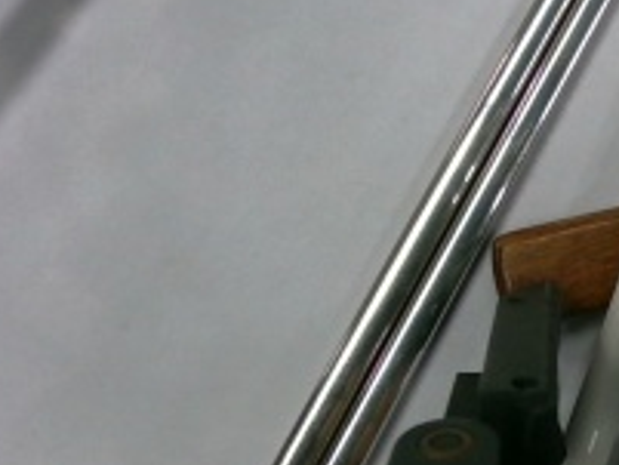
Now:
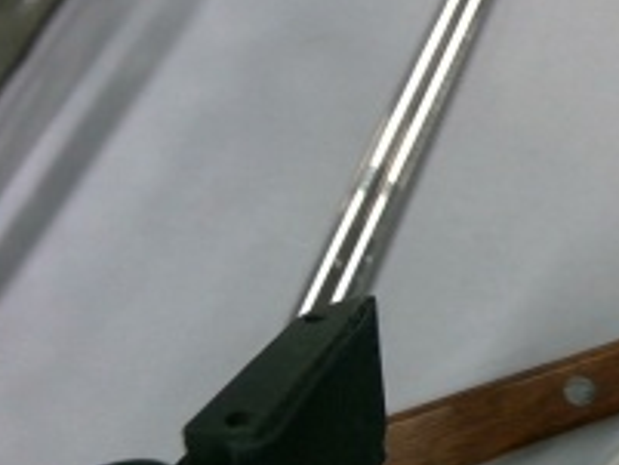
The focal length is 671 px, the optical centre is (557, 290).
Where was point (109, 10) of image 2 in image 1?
out of view
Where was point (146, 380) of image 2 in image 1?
[295, 133]
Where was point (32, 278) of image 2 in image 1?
out of view
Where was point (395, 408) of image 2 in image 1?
out of view
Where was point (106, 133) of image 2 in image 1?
out of view
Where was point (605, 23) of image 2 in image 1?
out of view
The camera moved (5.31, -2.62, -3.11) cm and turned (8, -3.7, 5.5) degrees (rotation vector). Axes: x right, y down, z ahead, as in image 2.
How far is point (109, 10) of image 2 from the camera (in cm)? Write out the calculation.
Same point in image 1: out of view, so can't triangulate
Depth: about 15.1 cm
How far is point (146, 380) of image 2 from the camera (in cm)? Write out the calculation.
Same point in image 1: (295, 133)
Lens distortion: small
With the camera's turn undone = (295, 133) rotated by (-8, 3.7, -5.5) degrees = (340, 254)
Shift in x = 340 - 146 = 194 px
Pixels from centre = 340 - 557 = -217 px
Depth = (focal length * move right - pixels from centre * move ahead) / shift = (671 * 5.31 - (-217) * (-3.11)) / 194 = (3563.01 - 674.87) / 194 = 2888.14 / 194 = 14.9 cm
